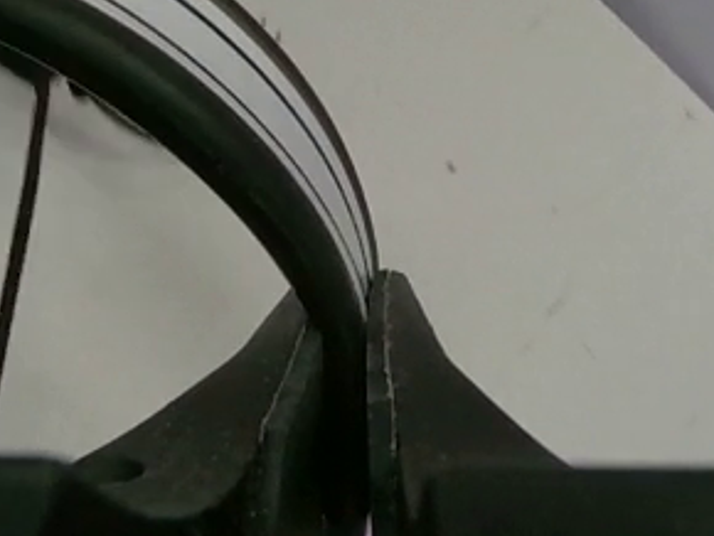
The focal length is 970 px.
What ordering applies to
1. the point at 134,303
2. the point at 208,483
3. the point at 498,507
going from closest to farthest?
the point at 498,507 < the point at 208,483 < the point at 134,303

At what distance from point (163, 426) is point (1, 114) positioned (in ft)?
1.718

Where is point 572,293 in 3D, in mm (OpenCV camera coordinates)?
(136, 16, 605)

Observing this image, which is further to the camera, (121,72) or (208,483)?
(121,72)

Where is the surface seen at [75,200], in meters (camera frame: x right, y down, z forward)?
(-0.160, -0.039, 0.553)

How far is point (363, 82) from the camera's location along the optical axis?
642 millimetres

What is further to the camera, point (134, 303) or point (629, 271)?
point (629, 271)

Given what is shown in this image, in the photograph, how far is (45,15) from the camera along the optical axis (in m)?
0.101

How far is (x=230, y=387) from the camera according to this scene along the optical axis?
9.9 cm

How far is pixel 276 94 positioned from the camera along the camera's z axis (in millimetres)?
124

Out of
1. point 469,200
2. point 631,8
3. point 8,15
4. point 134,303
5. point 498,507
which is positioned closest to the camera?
point 498,507

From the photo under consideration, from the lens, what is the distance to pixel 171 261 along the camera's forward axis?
0.550 meters

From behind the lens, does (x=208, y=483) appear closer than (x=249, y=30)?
Yes

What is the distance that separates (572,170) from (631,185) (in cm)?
4.4

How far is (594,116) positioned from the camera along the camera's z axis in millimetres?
679

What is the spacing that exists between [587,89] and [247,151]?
62.0cm

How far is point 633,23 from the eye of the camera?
0.734m

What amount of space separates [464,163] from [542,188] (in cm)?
5.6

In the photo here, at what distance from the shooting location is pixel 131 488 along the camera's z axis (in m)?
0.068

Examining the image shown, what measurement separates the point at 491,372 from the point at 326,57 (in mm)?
239

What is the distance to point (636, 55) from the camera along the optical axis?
0.718 m

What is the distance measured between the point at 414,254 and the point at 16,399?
23.9cm

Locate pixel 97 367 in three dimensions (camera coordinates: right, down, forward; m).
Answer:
(-0.135, 0.051, 0.513)
